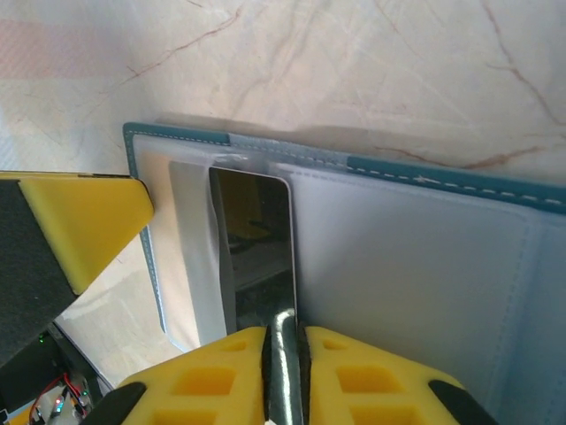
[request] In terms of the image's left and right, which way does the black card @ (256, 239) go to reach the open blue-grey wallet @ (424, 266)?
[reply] Right.
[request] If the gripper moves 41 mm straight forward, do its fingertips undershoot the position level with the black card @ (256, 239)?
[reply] No.
